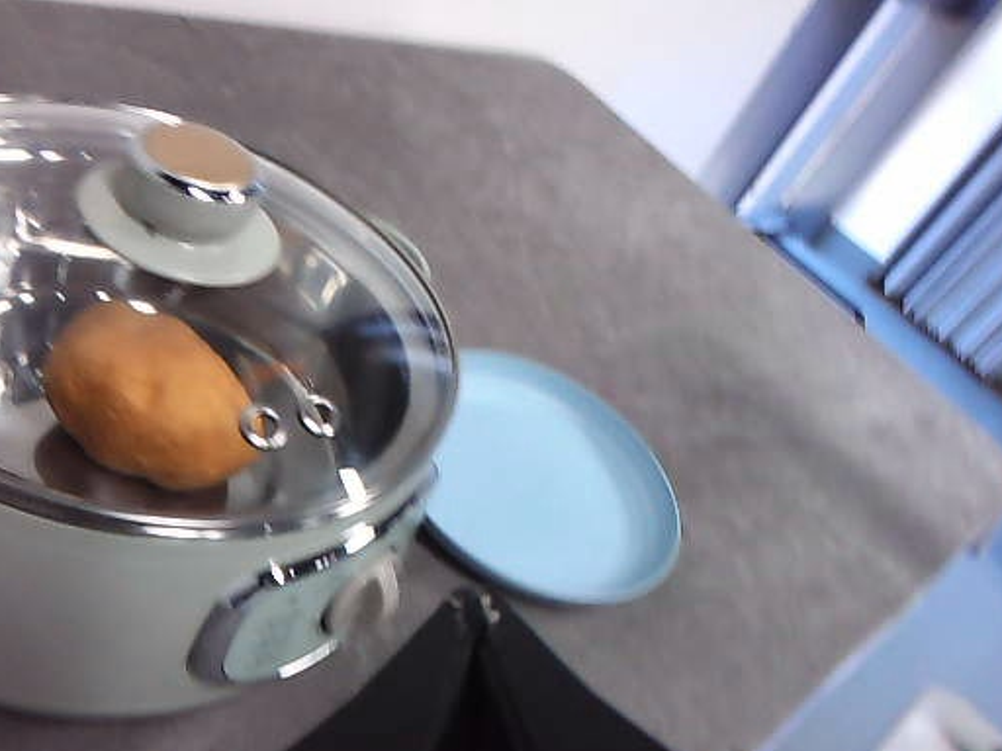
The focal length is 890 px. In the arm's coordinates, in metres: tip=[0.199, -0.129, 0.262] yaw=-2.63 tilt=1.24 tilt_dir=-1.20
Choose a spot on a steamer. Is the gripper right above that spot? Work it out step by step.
Steamer: at (69, 554)
Going straight down, the gripper lands: below the picture
Offset right in the picture: about -0.076 m
Offset up in the picture: about 0.095 m
Picture right, in the arm's axes = (cos(yaw), sin(yaw)) = (cos(-2.63), sin(-2.63)) = (-0.872, -0.490)
Picture up, in the arm's axes = (-sin(yaw), cos(yaw)) = (0.490, -0.872)
Move = offset right * picture right + offset up * picture up = -0.076 * (-0.872, -0.490) + 0.095 * (0.490, -0.872) = (0.113, -0.046) m
Goal = tip + move = (0.199, -0.129) + (0.113, -0.046) = (0.312, -0.175) m
Length of the move = sqrt(0.113^2 + (-0.046)^2) = 0.122 m
Lined up (within 0.02 m)? 0.122 >= 0.02, so no
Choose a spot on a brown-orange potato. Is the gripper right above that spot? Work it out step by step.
Brown-orange potato: at (149, 394)
Going straight down, the gripper lands: below the picture
Offset right in the picture: about -0.075 m
Offset up in the picture: about 0.189 m
Picture right, in the arm's axes = (cos(yaw), sin(yaw)) = (cos(-2.63), sin(-2.63)) = (-0.872, -0.490)
Picture up, in the arm's axes = (-sin(yaw), cos(yaw)) = (0.490, -0.872)
Move = offset right * picture right + offset up * picture up = -0.075 * (-0.872, -0.490) + 0.189 * (0.490, -0.872) = (0.158, -0.128) m
Goal = tip + move = (0.199, -0.129) + (0.158, -0.128) = (0.357, -0.257) m
Length of the move = sqrt(0.158^2 + (-0.128)^2) = 0.203 m
Lined up (within 0.02 m)? 0.203 >= 0.02, so no
